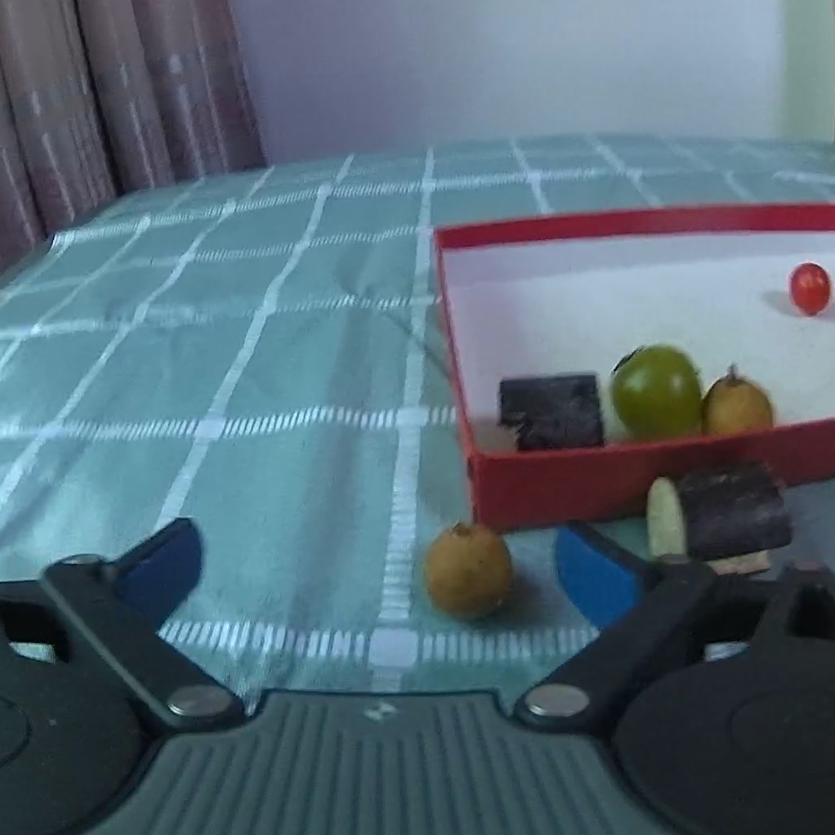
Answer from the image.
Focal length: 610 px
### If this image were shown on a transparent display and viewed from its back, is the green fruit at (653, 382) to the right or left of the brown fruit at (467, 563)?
Left.

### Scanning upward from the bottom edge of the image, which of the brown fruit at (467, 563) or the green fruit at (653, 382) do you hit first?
The brown fruit.

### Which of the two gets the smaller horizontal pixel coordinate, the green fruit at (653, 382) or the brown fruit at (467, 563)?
The brown fruit.

